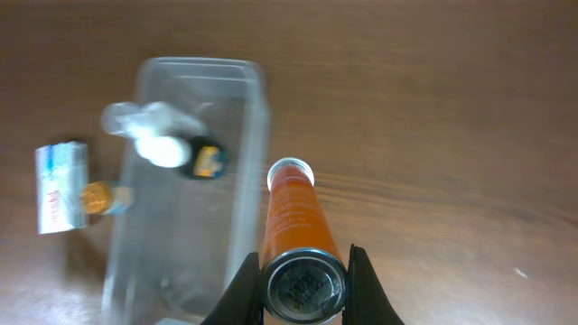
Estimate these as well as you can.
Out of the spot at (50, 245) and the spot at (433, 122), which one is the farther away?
spot at (50, 245)
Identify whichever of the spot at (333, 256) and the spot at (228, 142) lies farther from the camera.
spot at (228, 142)
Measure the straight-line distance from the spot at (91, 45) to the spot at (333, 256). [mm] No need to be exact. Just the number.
532
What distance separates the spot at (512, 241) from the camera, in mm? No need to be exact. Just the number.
333
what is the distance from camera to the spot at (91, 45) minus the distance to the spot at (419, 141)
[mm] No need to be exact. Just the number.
91
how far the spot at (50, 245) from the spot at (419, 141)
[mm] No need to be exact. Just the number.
533
